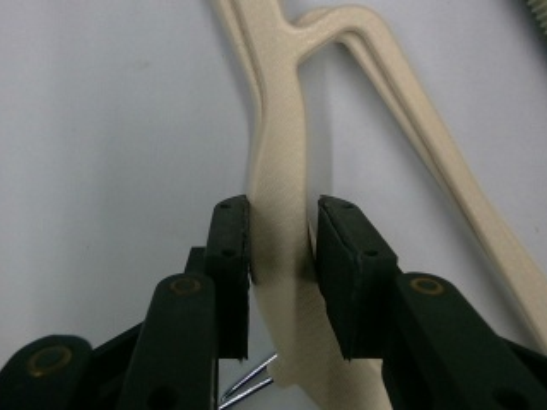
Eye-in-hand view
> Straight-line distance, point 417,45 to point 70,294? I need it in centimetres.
13.1
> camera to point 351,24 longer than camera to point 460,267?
No
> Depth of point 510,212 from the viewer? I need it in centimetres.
11.8
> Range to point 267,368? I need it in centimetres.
11.2
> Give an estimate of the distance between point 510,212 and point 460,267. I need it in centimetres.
2.2
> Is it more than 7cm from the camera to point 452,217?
Yes
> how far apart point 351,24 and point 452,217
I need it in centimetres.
6.6
